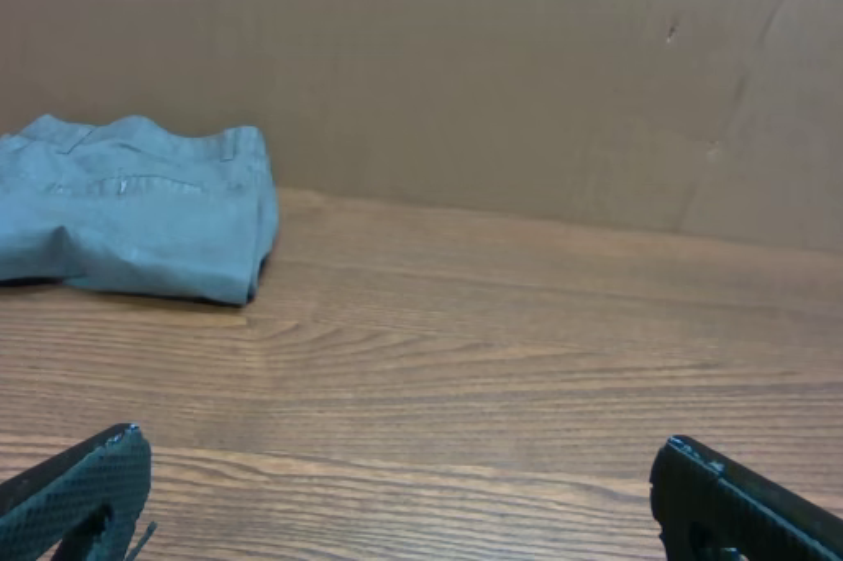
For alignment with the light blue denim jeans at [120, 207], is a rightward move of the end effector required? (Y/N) N
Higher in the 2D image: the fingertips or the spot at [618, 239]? the spot at [618, 239]
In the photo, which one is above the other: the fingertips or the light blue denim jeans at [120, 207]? the light blue denim jeans at [120, 207]
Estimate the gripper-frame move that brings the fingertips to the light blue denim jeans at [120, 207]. 229 mm to the left / 72 mm down / 331 mm forward
